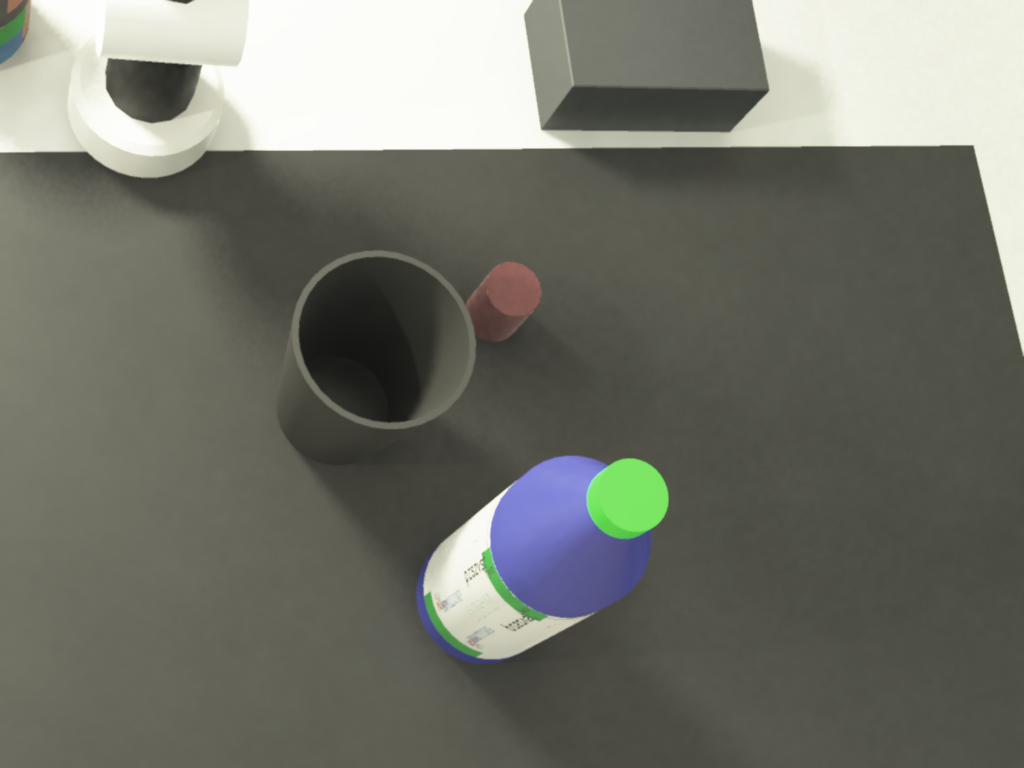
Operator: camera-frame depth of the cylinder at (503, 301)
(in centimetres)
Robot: roughly 90.5cm
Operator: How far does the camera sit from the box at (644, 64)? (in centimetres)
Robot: roughly 95.8cm
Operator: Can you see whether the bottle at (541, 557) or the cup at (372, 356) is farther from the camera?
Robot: the cup
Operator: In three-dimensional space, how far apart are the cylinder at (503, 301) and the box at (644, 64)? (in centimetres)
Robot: roughly 16.2cm
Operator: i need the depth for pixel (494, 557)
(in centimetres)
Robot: roughly 76.4cm
